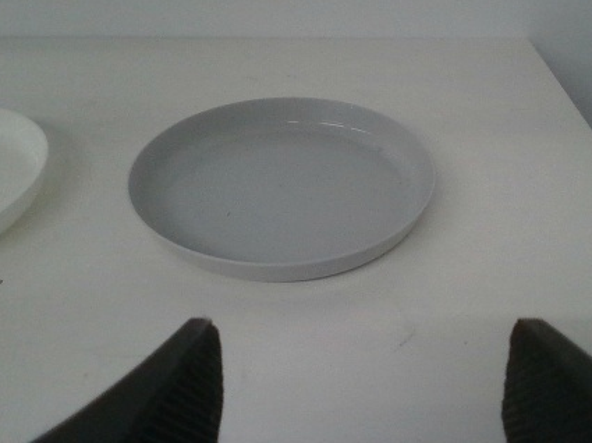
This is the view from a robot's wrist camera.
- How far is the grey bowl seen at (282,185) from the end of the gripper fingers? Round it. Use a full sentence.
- From the fingertips, the distance to the grey bowl seen at (282,185) comes to 30 centimetres.
